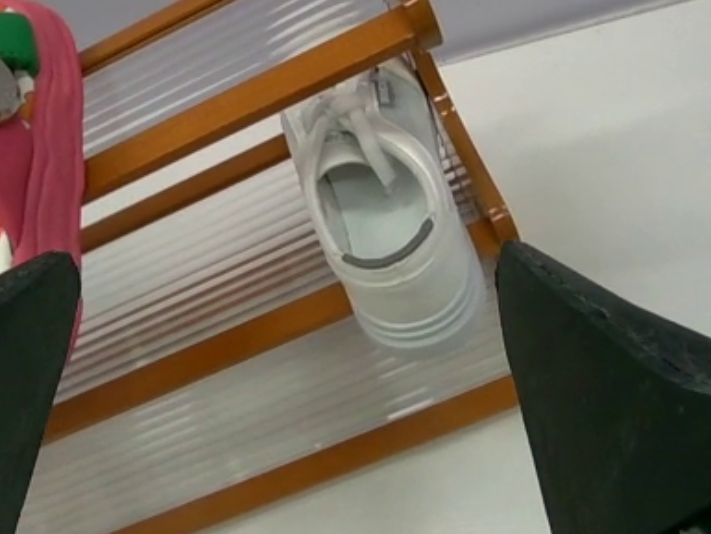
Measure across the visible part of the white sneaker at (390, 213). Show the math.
Actual size ~ 6.7 cm
Opposite edges: (320, 236), (450, 195)
Size in pixels = sqrt((450 - 320)**2 + (236 - 195)**2) = 136 px
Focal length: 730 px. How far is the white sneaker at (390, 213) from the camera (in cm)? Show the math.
Distance from the camera = focal length * actual size / size in pixels = 730 * 6.7 / 136 = 36.0 cm
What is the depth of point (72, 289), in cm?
14.7
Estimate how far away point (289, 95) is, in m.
0.33
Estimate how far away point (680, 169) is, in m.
0.55
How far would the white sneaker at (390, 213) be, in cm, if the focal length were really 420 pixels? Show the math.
Distance from the camera = focal length * actual size / size in pixels = 420 * 6.7 / 136 = 20.7 cm
